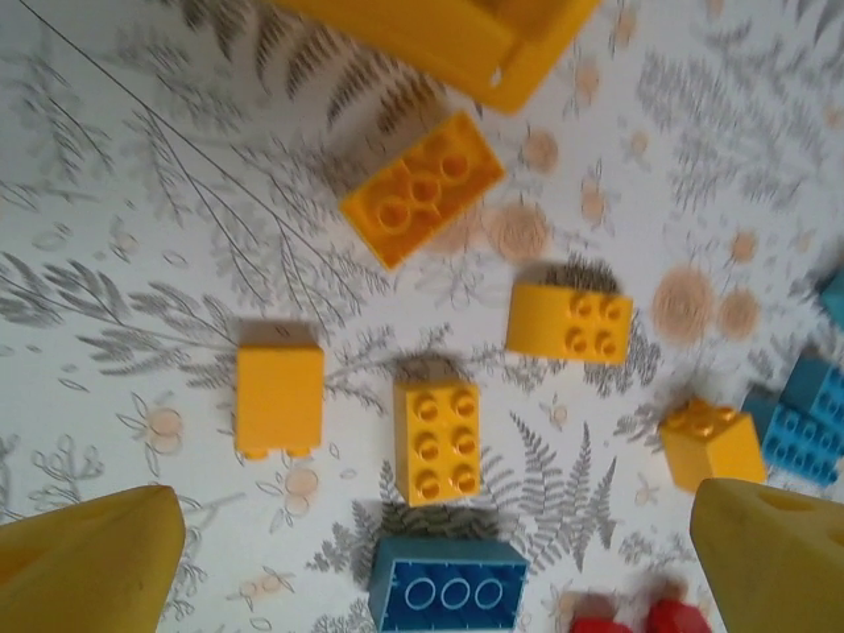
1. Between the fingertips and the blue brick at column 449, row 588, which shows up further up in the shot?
the fingertips
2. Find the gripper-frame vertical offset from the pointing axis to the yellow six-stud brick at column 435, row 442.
down by 6.4cm
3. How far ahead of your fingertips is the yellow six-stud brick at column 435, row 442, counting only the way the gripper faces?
approximately 9.5cm
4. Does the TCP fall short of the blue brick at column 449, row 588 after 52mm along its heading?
yep
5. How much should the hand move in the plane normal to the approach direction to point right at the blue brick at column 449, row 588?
right by 0.8cm, down by 13.1cm
